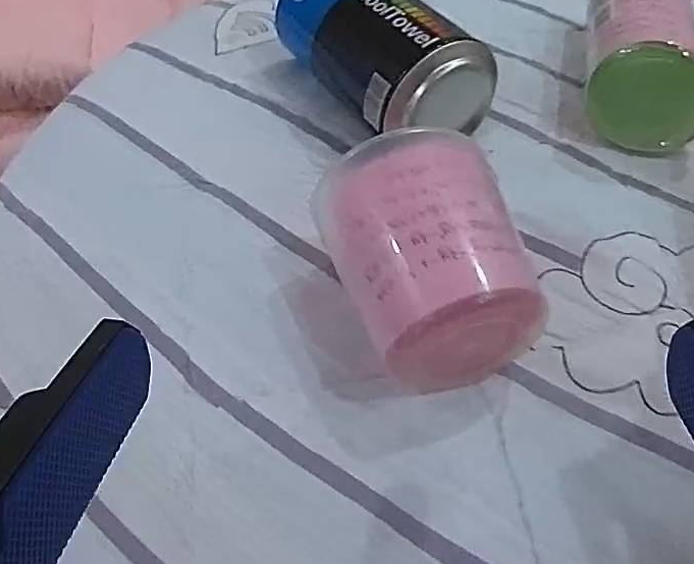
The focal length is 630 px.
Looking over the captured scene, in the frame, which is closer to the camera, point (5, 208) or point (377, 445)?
point (377, 445)

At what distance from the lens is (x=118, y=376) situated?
10.7cm

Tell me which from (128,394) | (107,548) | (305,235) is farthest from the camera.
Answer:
(305,235)

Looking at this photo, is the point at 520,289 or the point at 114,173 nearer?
the point at 520,289

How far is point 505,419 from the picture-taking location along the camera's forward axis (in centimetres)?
20.2

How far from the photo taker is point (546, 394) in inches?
8.13

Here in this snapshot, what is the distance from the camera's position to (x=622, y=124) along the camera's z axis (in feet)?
0.913

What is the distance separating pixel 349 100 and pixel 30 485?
237 mm

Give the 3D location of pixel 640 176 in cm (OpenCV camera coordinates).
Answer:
(14.1, -4.7, 27.6)

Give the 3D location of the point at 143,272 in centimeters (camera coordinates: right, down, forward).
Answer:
(-8.2, -0.1, 24.4)

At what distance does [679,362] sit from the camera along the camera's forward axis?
0.345 feet

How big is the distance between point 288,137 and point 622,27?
0.567ft

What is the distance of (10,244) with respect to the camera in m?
0.254

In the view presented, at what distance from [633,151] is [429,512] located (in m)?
0.209

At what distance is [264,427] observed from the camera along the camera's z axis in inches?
7.94

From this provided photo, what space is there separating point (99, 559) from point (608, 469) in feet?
0.526

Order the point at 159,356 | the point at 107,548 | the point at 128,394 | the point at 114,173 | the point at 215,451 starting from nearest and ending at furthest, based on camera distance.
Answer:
1. the point at 128,394
2. the point at 107,548
3. the point at 215,451
4. the point at 159,356
5. the point at 114,173

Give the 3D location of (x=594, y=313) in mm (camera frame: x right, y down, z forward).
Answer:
(93, 15, 227)

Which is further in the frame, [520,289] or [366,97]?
[366,97]

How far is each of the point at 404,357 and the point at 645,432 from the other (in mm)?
89

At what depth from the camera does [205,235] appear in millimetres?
256

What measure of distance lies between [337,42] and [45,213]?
0.520ft

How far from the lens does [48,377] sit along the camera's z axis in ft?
0.689
